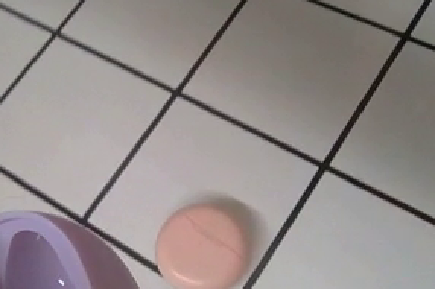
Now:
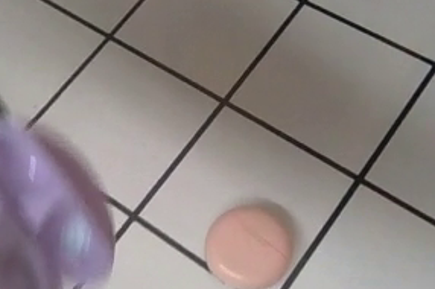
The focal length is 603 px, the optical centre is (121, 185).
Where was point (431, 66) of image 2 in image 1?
[399, 38]
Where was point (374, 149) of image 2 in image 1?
[340, 133]
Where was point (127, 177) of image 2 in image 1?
[75, 182]
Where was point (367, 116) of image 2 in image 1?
[331, 97]
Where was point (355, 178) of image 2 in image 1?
[319, 166]
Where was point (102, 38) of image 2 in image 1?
[48, 36]
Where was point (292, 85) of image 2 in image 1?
[249, 70]
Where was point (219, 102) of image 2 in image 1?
[171, 94]
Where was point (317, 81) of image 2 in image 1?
[275, 63]
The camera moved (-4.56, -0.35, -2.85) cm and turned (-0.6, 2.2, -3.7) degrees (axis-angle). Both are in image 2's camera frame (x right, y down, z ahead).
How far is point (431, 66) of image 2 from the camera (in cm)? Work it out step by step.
Same point in image 1: (399, 38)
Lens distortion: small
Corrected for the turn = (399, 38) rotated by (0.6, -2.2, 3.7) degrees = (381, 51)
Parallax in x = 381 − 431 = -50 px
Pixels from centre = 381 − 121 = 260 px
Depth = (focal length × move right − pixels from centre × move ahead) / parallax = (603 × (-4.56) − 260 × (-2.85)) / (-50) = (-2749.68 − (-741)) / (-50) = -2008.68 / (-50) = 40.2 cm
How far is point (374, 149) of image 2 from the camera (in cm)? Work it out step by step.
Same point in image 1: (340, 133)
Lens distortion: small
Corrected for the turn = (340, 133) rotated by (0.6, -2.2, 3.7) degrees = (317, 141)
Parallax in x = 317 − 374 = -57 px
Pixels from centre = 317 − 121 = 196 px
Depth = (focal length × move right − pixels from centre × move ahead) / parallax = (603 × (-4.56) − 196 × (-2.85)) / (-57) = (-2749.68 − (-558.6)) / (-57) = -2191.08 / (-57) = 38.4 cm
